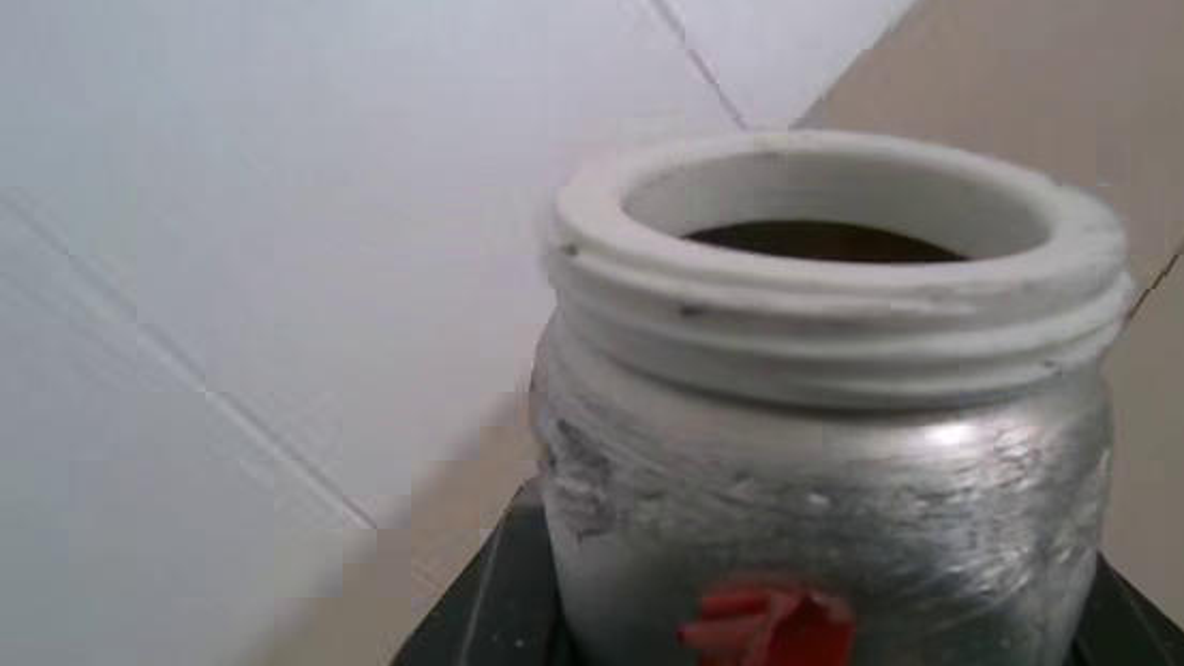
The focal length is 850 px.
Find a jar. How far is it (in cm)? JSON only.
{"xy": [821, 350], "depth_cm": 5.0}
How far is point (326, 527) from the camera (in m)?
0.567
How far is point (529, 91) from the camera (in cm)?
57.2
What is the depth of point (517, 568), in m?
0.071
